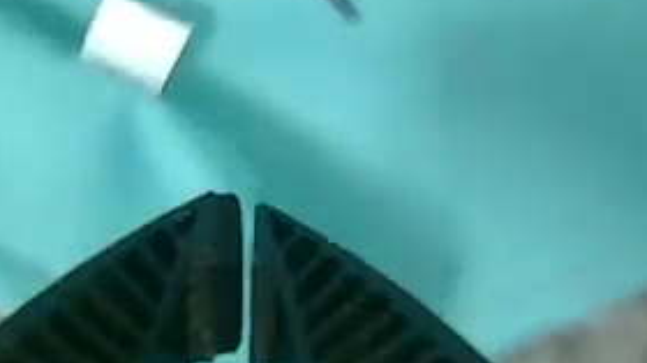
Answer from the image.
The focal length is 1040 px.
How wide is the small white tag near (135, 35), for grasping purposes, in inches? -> 0.6
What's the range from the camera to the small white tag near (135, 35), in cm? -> 16.7
